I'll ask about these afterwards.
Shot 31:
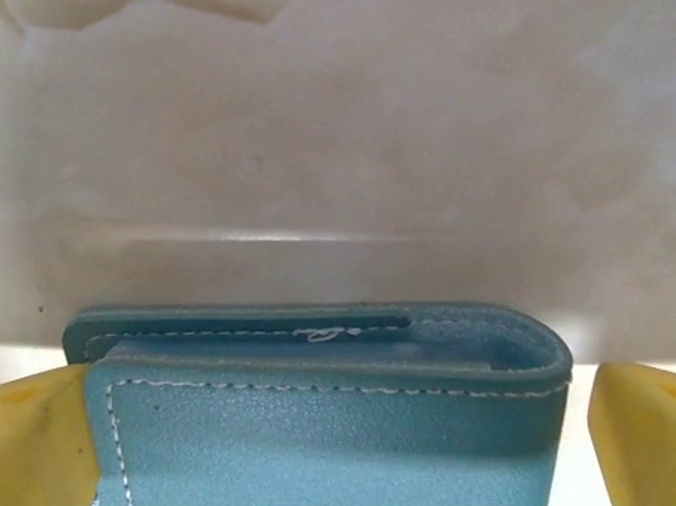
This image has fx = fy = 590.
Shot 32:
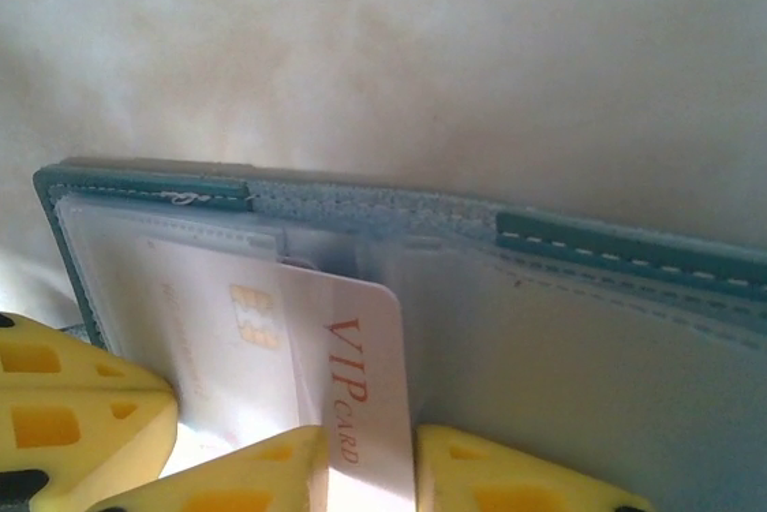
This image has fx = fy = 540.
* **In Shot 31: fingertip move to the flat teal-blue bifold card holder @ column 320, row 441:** left 0.005m, down 0.000m and back 0.009m
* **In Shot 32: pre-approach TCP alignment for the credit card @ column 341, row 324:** left 0.005m and up 0.026m
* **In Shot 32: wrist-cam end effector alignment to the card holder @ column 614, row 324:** right 0.030m and up 0.034m
